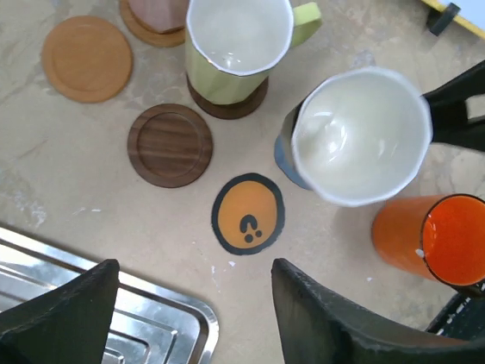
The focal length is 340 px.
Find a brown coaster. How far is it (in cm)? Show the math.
Location: (87, 55)
Edge pixels: (41, 59), (132, 59)
Size in the image = 132 − 41 = 91 px
Real size ≈ 9.2 cm
Depth = focal length × real size ÷ size in the image = 340 × 9.2 ÷ 91 = 34.4 cm
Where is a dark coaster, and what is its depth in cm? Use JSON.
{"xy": [233, 111], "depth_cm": 36.5}
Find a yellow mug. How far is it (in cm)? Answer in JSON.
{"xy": [239, 39], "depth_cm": 33.1}
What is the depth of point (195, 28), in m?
0.265
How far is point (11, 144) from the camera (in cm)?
34.4
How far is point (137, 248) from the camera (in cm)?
36.0
